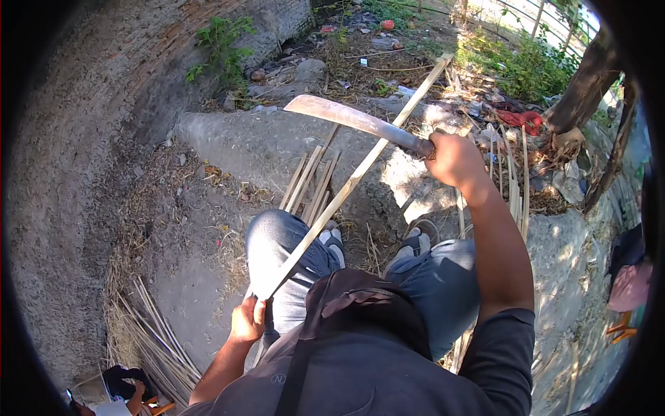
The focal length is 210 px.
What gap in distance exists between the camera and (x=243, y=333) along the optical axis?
0.36 metres

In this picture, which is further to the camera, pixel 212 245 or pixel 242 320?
pixel 212 245

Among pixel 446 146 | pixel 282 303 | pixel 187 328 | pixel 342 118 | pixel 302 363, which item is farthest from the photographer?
pixel 187 328

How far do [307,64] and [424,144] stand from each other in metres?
1.65

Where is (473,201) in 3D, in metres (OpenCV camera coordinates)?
(0.220, -0.017, 0.283)

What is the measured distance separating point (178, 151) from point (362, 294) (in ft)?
4.32

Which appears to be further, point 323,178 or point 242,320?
point 323,178

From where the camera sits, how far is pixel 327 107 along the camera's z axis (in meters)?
0.37

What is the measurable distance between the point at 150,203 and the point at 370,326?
1.29 meters

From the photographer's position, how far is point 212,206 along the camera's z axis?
928 millimetres

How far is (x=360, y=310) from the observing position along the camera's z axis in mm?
371

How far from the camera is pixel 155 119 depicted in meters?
0.97

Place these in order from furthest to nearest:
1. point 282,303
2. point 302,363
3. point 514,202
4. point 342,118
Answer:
point 514,202 > point 282,303 > point 342,118 > point 302,363

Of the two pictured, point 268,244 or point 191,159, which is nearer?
point 268,244

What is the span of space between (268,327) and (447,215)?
671mm

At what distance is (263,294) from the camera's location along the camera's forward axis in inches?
15.93

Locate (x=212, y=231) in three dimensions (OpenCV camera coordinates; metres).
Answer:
(-0.570, 0.091, 0.881)

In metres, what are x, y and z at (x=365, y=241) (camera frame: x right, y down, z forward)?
(0.123, 0.111, 0.805)

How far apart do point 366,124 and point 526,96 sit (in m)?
1.85

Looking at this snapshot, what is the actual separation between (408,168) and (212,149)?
37.99 inches

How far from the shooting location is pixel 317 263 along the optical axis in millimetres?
465

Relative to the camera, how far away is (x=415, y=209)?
726 mm

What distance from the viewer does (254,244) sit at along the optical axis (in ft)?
1.36
